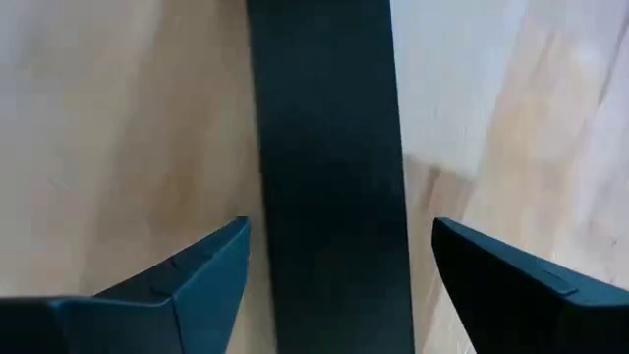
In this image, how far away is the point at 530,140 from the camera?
0.413ft

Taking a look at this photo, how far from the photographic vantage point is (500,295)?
0.242 ft

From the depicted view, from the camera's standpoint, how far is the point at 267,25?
112 millimetres

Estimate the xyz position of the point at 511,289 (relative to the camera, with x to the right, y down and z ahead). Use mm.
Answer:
(44, 25, 70)

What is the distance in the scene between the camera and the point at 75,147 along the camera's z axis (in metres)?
0.11

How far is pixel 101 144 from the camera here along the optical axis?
0.11 m

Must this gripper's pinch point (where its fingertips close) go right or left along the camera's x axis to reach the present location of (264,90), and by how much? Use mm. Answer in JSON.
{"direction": "left", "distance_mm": 28}

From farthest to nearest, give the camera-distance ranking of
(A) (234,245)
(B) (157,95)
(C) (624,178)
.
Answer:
1. (C) (624,178)
2. (B) (157,95)
3. (A) (234,245)

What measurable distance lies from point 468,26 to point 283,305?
0.413 feet

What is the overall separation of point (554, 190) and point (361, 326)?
0.313ft

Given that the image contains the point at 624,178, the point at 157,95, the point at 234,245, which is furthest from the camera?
the point at 624,178

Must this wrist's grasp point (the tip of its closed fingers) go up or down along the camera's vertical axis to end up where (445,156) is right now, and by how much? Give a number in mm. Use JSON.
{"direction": "up", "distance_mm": 26}

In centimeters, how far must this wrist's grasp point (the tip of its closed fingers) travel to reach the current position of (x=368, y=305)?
3.2

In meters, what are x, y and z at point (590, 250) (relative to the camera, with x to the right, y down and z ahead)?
(0.115, 0.030, 0.132)

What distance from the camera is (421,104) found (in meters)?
0.12

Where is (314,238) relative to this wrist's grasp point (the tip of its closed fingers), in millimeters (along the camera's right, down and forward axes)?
(-10, 4, 7)

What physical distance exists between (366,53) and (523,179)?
3.15 inches

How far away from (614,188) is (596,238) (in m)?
0.02

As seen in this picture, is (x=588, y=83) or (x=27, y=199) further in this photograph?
(x=588, y=83)

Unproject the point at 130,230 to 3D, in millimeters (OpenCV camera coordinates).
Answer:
(-63, 18, 109)

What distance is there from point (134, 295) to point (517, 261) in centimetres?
8.1

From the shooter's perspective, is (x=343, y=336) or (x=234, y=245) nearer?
(x=234, y=245)

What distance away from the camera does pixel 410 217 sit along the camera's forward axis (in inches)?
4.78

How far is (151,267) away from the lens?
6.8cm

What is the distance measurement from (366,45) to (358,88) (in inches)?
0.63

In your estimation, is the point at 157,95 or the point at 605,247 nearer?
the point at 157,95

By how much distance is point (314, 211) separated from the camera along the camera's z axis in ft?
0.38
